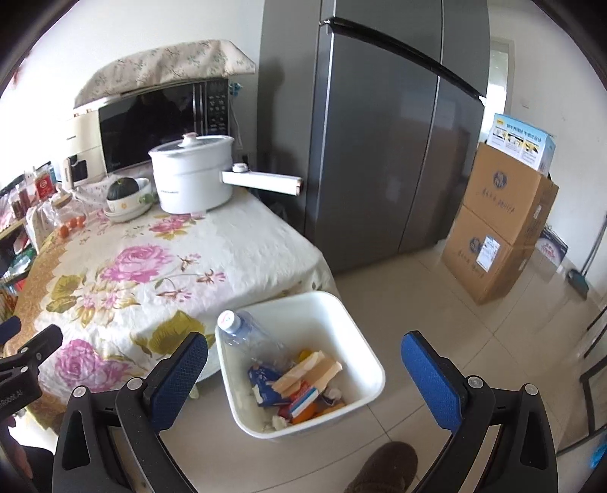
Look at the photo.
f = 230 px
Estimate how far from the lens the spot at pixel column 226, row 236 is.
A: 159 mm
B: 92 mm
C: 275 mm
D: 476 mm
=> D
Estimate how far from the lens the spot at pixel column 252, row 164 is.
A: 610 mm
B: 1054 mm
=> B
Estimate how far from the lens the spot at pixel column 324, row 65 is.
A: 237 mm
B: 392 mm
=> B
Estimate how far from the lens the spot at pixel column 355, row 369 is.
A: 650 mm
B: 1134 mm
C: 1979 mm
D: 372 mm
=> D
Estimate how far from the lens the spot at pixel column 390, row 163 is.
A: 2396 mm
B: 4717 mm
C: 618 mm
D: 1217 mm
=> C
